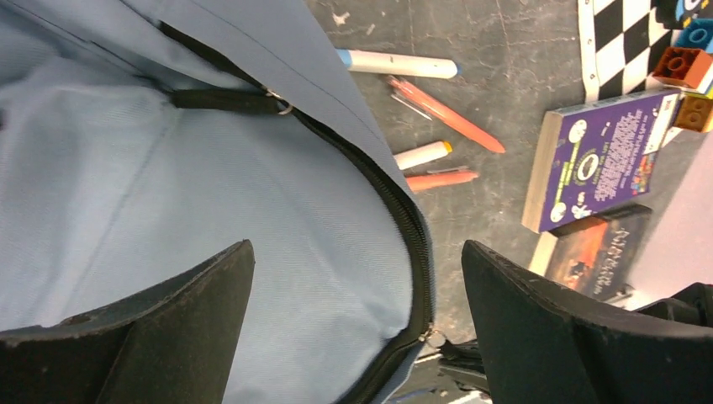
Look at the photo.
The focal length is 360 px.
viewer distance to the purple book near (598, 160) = 389 mm
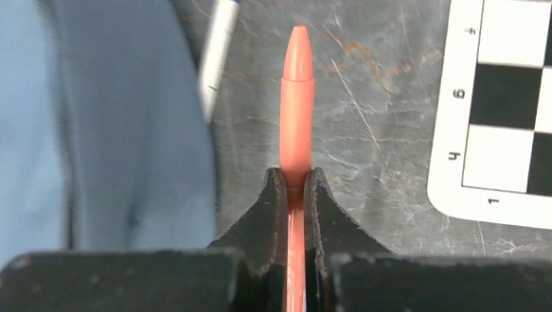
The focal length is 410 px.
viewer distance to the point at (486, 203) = 239 mm
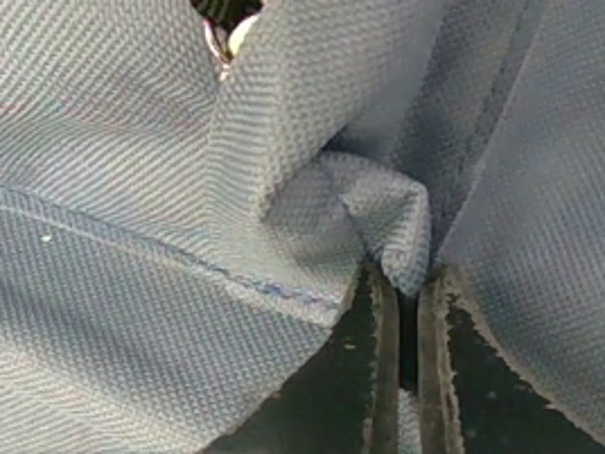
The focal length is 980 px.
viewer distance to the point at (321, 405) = 91 mm
